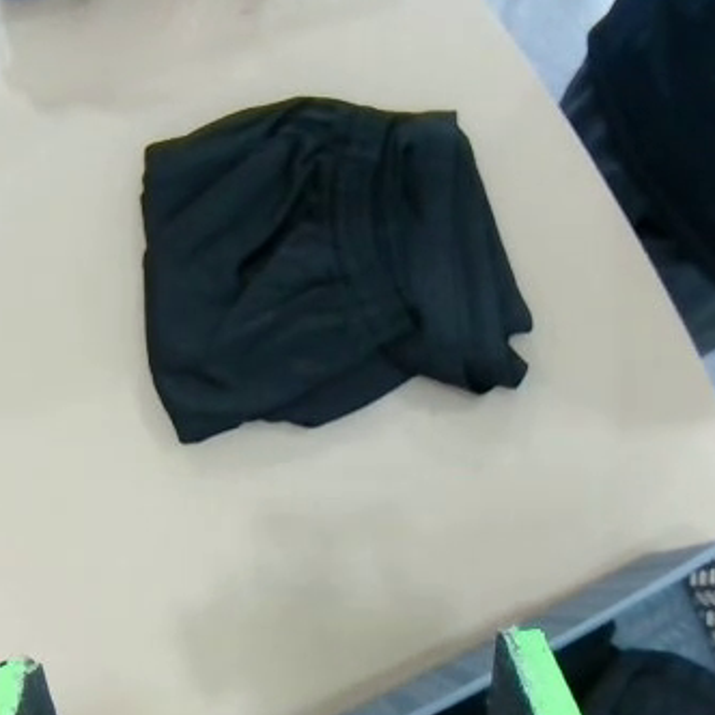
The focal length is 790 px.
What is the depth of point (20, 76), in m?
0.538
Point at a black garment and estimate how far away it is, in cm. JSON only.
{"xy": [324, 253], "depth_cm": 48.6}
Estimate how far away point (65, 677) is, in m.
0.484
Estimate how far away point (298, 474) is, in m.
0.507
